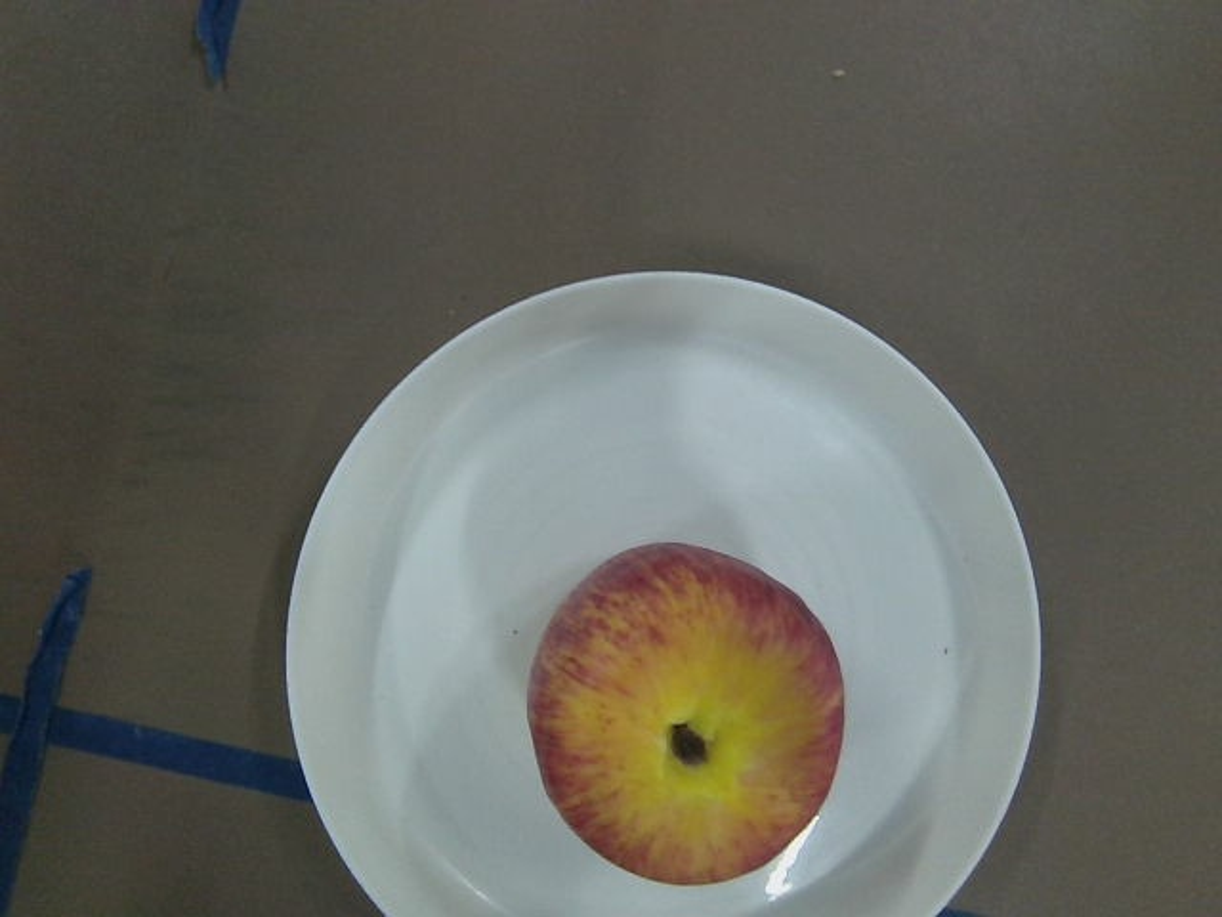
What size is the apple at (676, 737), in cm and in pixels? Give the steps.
Physical size ≈ 6.5 cm
Edges: (632, 871), (736, 559)
Apparent size = √((736 - 632)² + (871 - 559)²) = 329 px
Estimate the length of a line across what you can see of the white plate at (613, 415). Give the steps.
Physical size ≈ 18.4 cm
Edges: (293, 595), (1033, 595)
Apparent size = 1033 - 293 = 740 px
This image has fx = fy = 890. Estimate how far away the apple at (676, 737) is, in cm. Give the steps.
Depth = focal length × physical size / apparent size = 890 × 6.5 / 329 = 17.6 cm
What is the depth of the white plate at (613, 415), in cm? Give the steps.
Depth = focal length × physical size / apparent size = 890 × 18.4 / 740 = 22.1 cm
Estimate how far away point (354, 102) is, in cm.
23.2
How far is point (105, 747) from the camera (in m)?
0.23
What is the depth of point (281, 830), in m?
0.23
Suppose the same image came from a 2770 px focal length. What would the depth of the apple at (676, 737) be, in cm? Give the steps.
Depth = focal length × physical size / apparent size = 2770 × 6.5 / 329 = 54.7 cm
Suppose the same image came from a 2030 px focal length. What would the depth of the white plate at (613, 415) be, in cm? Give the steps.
Depth = focal length × physical size / apparent size = 2030 × 18.4 / 740 = 50.5 cm
